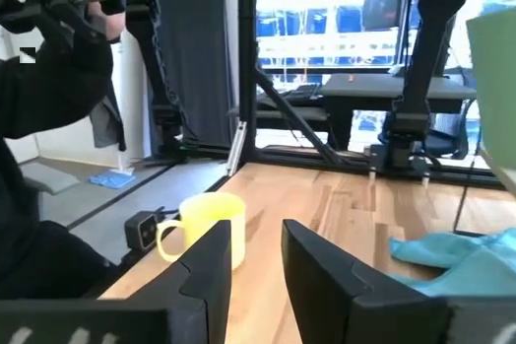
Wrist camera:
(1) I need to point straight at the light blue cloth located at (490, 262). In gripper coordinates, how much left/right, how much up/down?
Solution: Move 29.4 cm to the right and 16.8 cm down.
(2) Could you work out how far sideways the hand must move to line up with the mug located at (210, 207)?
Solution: Maybe 4.0 cm to the left.
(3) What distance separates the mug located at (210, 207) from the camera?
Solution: About 45.3 cm from the camera.
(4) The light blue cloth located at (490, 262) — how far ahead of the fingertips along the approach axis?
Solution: It's 22.0 cm.
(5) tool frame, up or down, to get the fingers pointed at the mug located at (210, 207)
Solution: To aim directly at the mug located at (210, 207), the end effector must shift, in its own frame, down.
